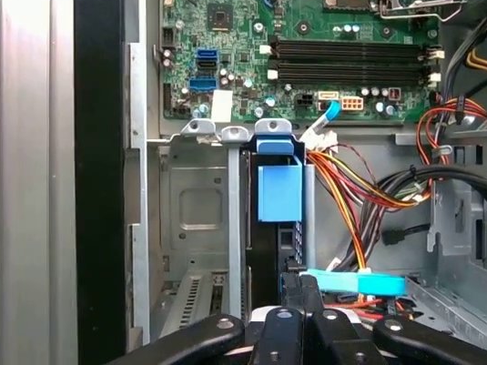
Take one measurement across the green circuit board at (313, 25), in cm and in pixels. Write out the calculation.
Actual span: about 24.0 cm
Opposite edges: (163, 25), (438, 25)
Span in pixels = 438 - 163 = 275 px
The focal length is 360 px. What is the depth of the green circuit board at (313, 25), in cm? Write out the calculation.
Distance = focal length * actual span / span in pixels = 360 * 24.0 / 275 = 31.4 cm
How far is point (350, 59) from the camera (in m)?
0.309
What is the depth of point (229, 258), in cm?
16.9
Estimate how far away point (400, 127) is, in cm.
33.0
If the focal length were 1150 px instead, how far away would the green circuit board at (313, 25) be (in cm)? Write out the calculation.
Distance = focal length * actual span / span in pixels = 1150 * 24.0 / 275 = 100.4 cm
